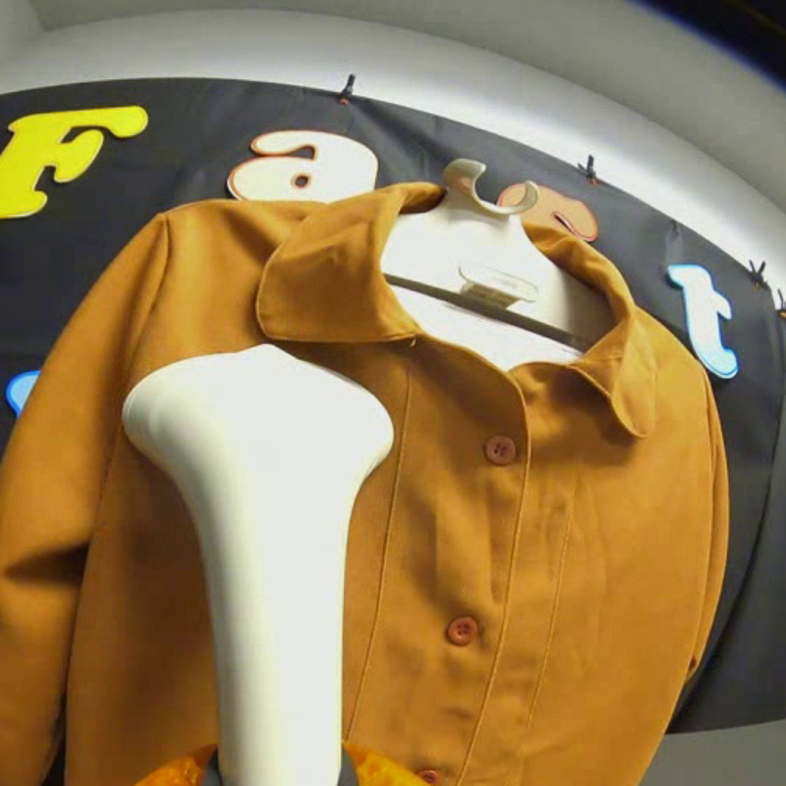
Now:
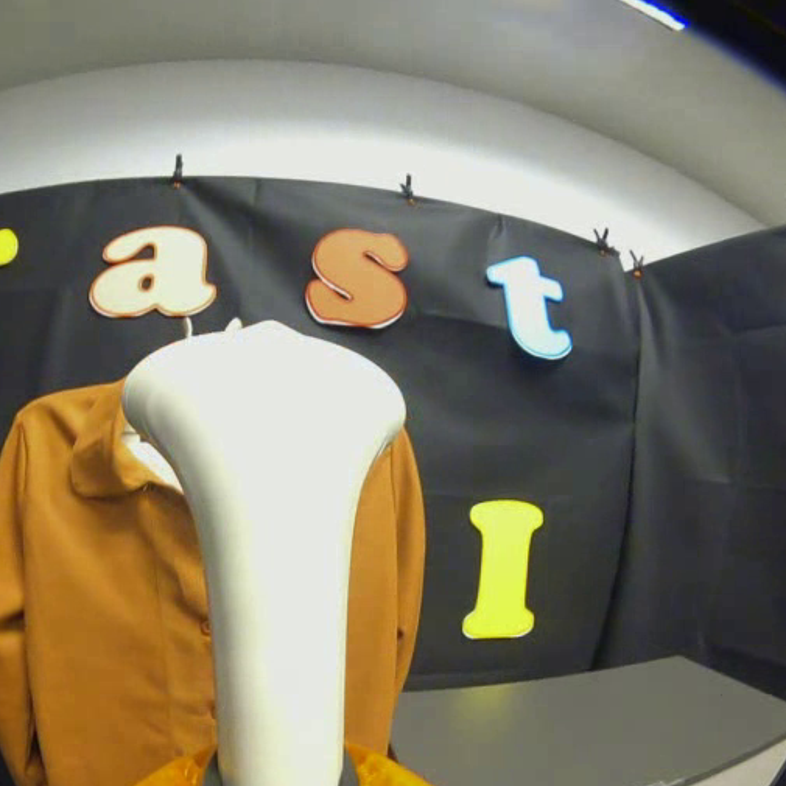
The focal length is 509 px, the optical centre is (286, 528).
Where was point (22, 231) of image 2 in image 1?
[155, 110]
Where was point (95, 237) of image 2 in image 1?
[244, 129]
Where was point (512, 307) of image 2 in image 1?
[691, 312]
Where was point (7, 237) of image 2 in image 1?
[136, 113]
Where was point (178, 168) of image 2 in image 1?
[349, 87]
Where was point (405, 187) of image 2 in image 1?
[587, 166]
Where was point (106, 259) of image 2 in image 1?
[255, 149]
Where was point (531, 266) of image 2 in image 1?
[705, 278]
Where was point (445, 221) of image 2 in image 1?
[627, 210]
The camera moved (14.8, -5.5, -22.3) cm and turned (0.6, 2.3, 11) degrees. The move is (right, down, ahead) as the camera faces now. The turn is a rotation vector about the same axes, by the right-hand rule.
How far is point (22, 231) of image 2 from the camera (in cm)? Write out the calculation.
Same point in image 1: (155, 110)
Lens distortion: too large to triangulate
Estimated depth ≈ 76.7 cm
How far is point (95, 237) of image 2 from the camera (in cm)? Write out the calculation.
Same point in image 1: (244, 129)
Lens distortion: too large to triangulate
Estimated depth ≈ 79.2 cm
